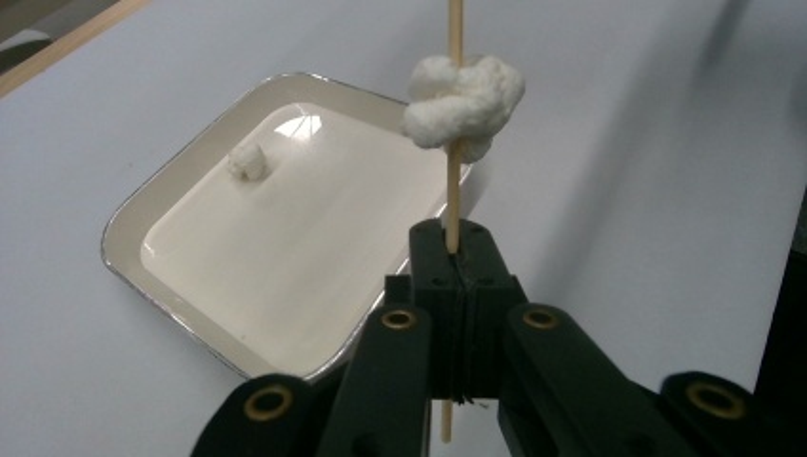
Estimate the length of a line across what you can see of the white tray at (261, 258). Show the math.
Physical span ≈ 15.0 cm
Opposite edges: (190, 331), (380, 98)
Apparent span = √((380 − 190)² + (331 − 98)²) = 301 px
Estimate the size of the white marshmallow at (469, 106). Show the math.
Physical span ≈ 2.3 cm
Opposite edges: (410, 86), (507, 119)
Apparent span = √((507 − 410)² + (119 − 86)²) = 102 px
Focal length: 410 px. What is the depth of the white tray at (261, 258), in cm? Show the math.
Distance = focal length × physical span ÷ apparent span = 410 × 15.0 ÷ 301 = 20.4 cm
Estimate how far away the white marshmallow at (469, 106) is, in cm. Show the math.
Distance = focal length × physical span ÷ apparent span = 410 × 2.3 ÷ 102 = 9.2 cm
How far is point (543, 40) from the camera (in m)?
0.263
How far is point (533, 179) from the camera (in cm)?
20.5
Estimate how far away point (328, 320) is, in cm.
17.9
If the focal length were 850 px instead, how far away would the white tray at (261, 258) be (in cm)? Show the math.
Distance = focal length × physical span ÷ apparent span = 850 × 15.0 ÷ 301 = 42.4 cm
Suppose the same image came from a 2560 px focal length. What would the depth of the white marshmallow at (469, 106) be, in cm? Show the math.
Distance = focal length × physical span ÷ apparent span = 2560 × 2.3 ÷ 102 = 57.7 cm
